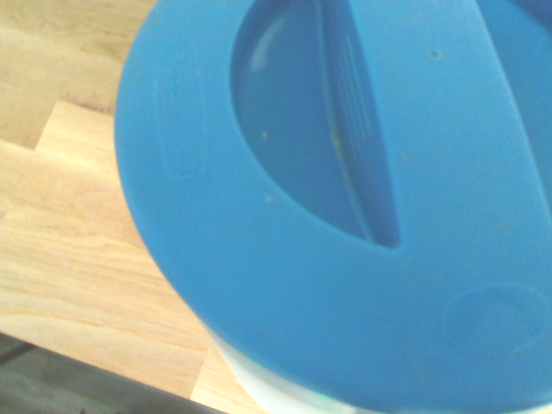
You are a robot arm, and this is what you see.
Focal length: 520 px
The camera is separated from the surface at (21,28) by 48.3 centimeters.
The surface at (21,28) and the surface at (73,397) are 94.9 centimeters apart.
The actual distance between the surface at (18,219) and the surface at (120,385) is close to 86.1 centimeters.
